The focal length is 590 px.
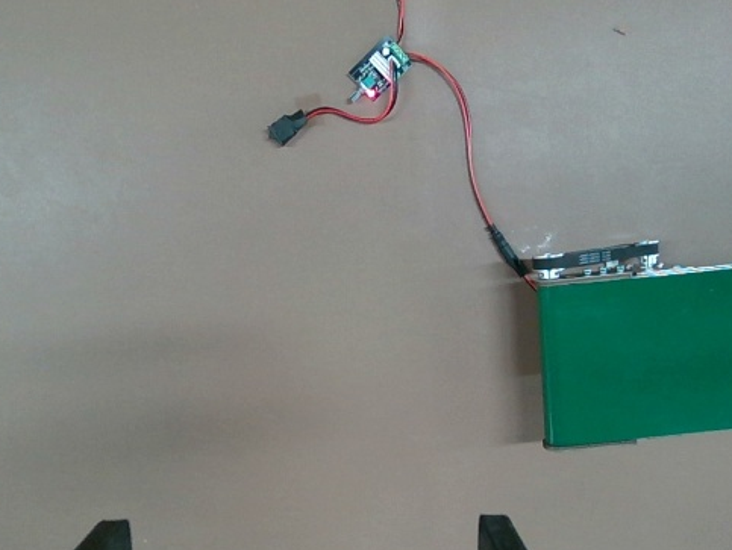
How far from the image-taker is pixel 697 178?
0.579m

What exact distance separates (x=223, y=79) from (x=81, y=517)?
1.581 feet

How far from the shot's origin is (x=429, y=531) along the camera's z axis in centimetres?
61.5

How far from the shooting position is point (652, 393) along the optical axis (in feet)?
1.728

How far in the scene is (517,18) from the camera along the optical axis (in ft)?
1.839

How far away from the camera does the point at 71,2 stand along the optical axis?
0.552 meters

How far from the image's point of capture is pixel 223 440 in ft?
1.970

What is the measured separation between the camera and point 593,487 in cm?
61.1

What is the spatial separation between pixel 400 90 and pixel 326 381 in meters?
0.293

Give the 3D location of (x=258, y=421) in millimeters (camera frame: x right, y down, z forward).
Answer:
(-112, 153, 599)

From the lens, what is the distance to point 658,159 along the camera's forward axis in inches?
22.70

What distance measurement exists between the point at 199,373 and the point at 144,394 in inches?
2.47

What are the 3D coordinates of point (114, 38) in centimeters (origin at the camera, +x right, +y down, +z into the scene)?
(-23.8, -22.3, 55.6)

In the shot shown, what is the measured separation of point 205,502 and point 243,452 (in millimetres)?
71

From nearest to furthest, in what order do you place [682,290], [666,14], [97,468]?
[682,290], [666,14], [97,468]

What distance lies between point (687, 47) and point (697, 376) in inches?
11.97

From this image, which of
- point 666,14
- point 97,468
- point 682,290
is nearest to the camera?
point 682,290

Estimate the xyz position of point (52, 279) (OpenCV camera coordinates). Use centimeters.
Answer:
(-31.7, 0.5, 58.0)

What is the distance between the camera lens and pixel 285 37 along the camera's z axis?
1.833ft

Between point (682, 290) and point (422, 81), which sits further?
point (422, 81)

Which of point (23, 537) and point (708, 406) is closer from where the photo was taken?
point (708, 406)

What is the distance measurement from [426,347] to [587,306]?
0.519ft
